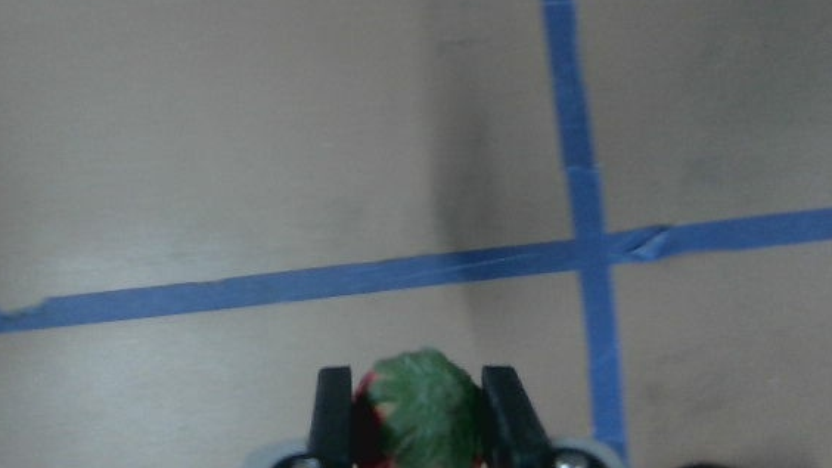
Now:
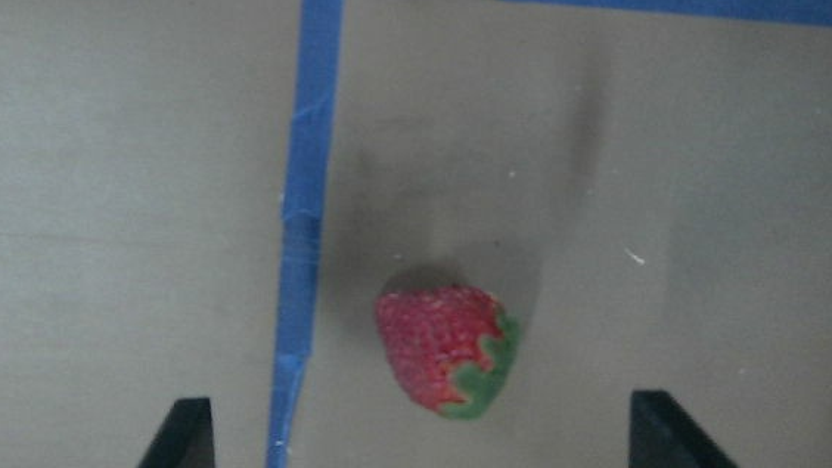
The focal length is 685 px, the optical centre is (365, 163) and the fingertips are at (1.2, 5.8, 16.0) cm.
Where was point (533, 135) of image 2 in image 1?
[782, 347]
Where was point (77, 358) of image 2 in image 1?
out of view
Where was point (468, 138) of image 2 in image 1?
[731, 358]
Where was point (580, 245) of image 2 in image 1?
out of view
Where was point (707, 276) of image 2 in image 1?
out of view
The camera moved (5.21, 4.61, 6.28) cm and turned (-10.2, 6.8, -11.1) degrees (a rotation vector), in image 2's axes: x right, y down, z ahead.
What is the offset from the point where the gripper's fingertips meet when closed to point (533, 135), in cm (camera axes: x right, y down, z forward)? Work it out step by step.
Match in image 1: (782, 347)
Lens distortion: small
Corrected for the turn = (782, 347) rotated by (10.2, -6.8, 11.1) degrees = (638, 276)
Shift in y = 276 − 135 = 141 px
Pixels from centre = 276 − 163 = 113 px
Depth = (focal length × move down − pixels from centre × move ahead) / shift = (685 × 4.61 − 113 × 6.28) / 141 = (3157.85 − 709.64) / 141 = 2448.21 / 141 = 17.4 cm
Right of the camera = (x − centre x) × depth / focal length = (533 − 365) × 17.4 / 685 = 4.3 cm
Down from the camera = (y − centre y) × depth / focal length = (135 − 163) × 17.4 / 685 = -0.7 cm
From the fingertips = (right, down, depth) − fingertips = (4.3, -0.7, 17.4) − (1.2, 5.8, 16.0) = (3.1, -6.5, 1.4) cm
Between the fingers? no
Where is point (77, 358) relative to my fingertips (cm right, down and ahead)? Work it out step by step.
Match in image 1: out of view, so can't triangulate
Depth ≈ 18.3 cm
Right of the camera = (x − centre x) × depth / focal length = (77 − 365) × 18.3 / 685 = -7.7 cm
Down from the camera = (y − centre y) × depth / focal length = (358 − 163) × 18.3 / 685 = 5.2 cm
From the fingertips = (right, down, depth) − fingertips = (-7.7, 5.2, 18.3) − (1.2, 5.8, 16.0) = (-8.9, -0.6, 2.3) cm
Between the fingers? no
